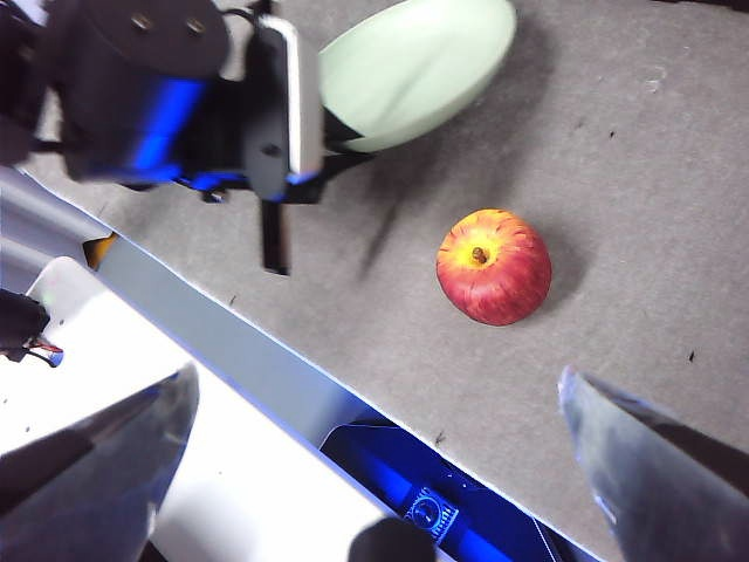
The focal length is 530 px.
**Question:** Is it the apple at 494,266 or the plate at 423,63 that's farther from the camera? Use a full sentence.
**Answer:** Comparing the plate at 423,63 and the apple at 494,266, the more distant object is the plate.

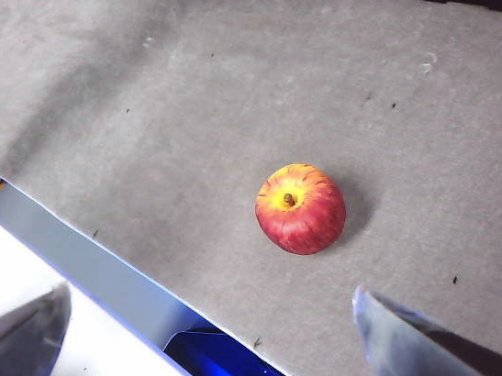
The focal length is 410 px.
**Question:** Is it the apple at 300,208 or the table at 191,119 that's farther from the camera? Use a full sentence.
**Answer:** Comparing the table at 191,119 and the apple at 300,208, the more distant object is the table.

